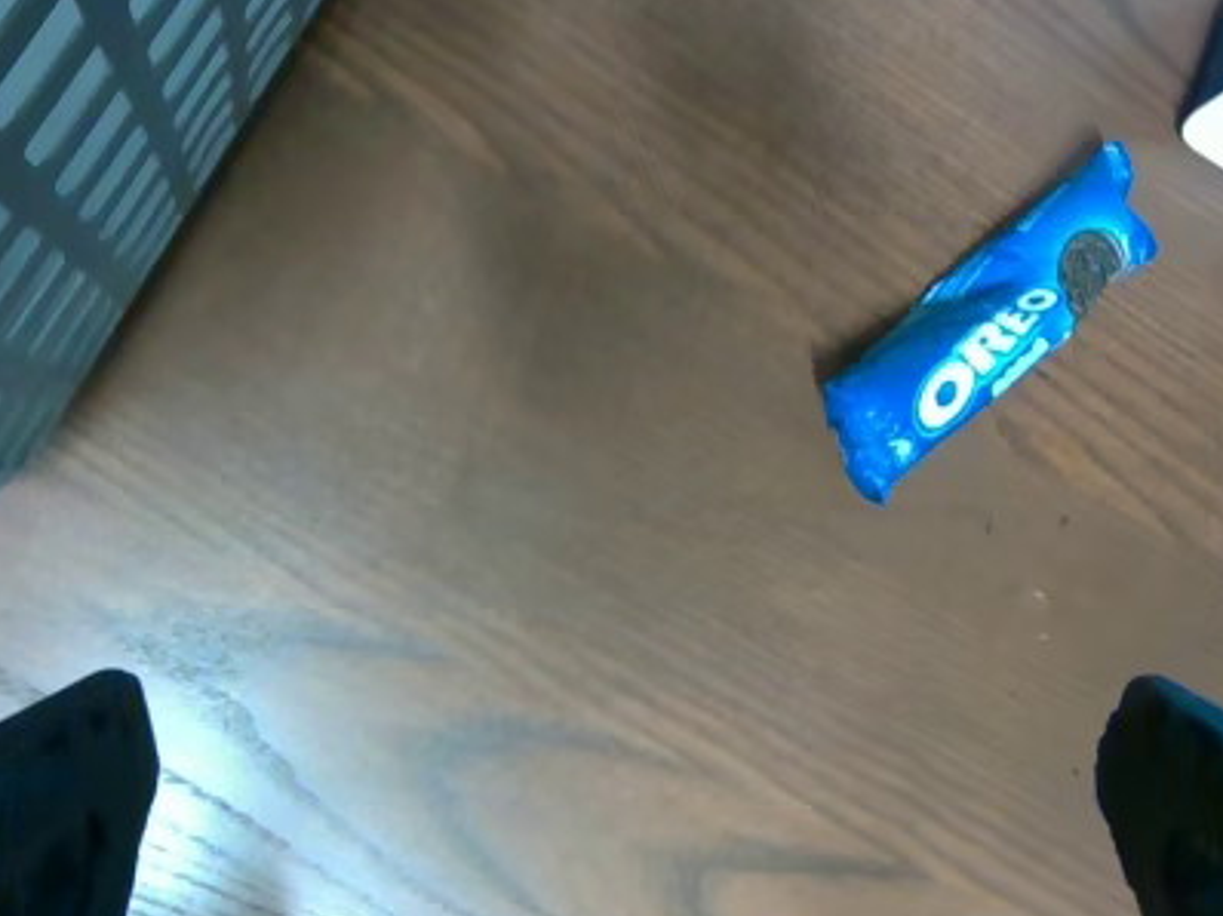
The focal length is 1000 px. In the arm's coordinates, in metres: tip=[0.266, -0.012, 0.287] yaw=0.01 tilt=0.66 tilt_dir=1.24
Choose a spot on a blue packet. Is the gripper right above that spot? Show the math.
Blue packet: pixel (1006, 302)
Going straight down, the gripper lands at: (420, 581)
Offset right in the picture ≈ 0.232 m
Offset up in the picture ≈ 0.116 m
Picture right, in the arm's axes = (cos(yaw), sin(yaw)) = (cos(0.01), sin(0.01)) = (1.000, 0.010)
Picture up, in the arm's axes = (-sin(yaw), cos(yaw)) = (-0.010, 1.000)
Move = offset right × picture right + offset up × picture up = 0.232 × (1.000, 0.010) + 0.116 × (-0.010, 1.000) = (0.231, 0.118) m
Goal = tip + move = (0.266, -0.012) + (0.231, 0.118) = (0.497, 0.106) m
Distance to move = √(0.231² + 0.118²) = 0.259 m
Lined up (within 0.02 m)? 0.259 ≥ 0.02, so no
